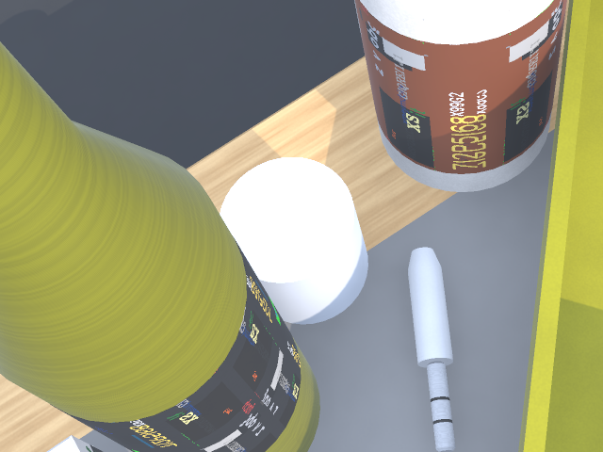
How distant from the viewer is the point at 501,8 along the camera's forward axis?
25.2 centimetres

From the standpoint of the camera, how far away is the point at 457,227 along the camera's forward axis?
1.129 ft

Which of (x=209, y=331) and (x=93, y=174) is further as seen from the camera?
(x=209, y=331)

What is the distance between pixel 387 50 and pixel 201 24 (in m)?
0.563

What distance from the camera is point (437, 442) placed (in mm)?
306

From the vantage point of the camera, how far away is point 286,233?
0.307 metres

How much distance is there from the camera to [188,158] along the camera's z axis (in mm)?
968

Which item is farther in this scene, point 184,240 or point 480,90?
point 480,90

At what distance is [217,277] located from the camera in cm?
19.9

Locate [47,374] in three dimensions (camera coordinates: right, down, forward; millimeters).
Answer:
(-51, 30, 189)

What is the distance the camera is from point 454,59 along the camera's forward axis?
0.889ft

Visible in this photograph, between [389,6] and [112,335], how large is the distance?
0.128m

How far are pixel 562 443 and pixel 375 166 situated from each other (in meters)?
0.123

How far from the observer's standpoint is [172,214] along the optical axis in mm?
188

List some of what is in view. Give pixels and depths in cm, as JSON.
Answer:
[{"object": "cylinder", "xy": [299, 236], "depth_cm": 30.6}]

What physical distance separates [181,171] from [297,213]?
10.7 centimetres

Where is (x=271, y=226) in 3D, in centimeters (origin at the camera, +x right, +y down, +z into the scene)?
(-1.0, 0.0, 30.9)

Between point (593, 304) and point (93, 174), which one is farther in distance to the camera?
point (593, 304)
